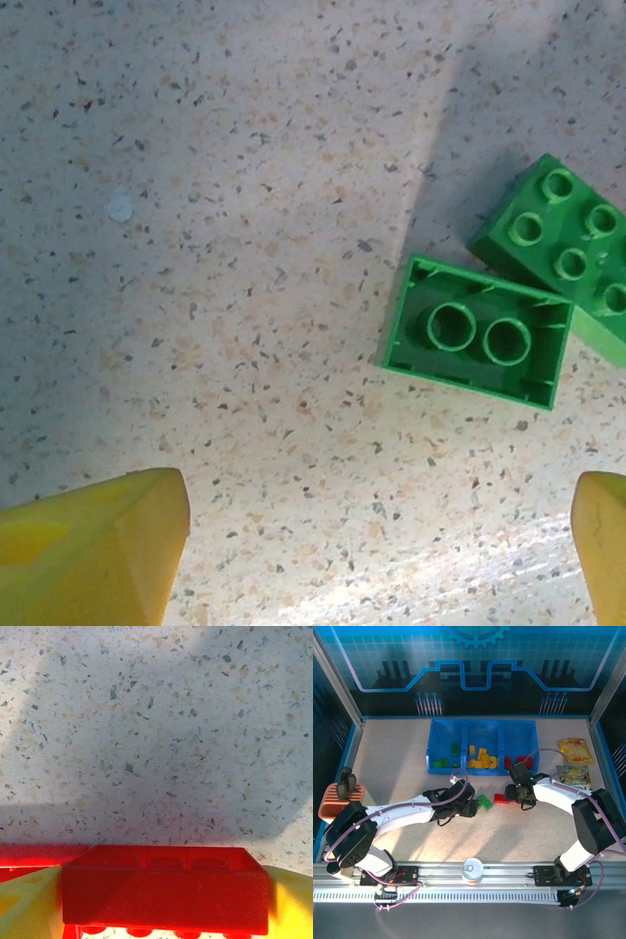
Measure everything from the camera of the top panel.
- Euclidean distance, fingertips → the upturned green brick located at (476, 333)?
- Around 6.2 centimeters.
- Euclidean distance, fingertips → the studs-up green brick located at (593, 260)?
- Around 9.4 centimeters.
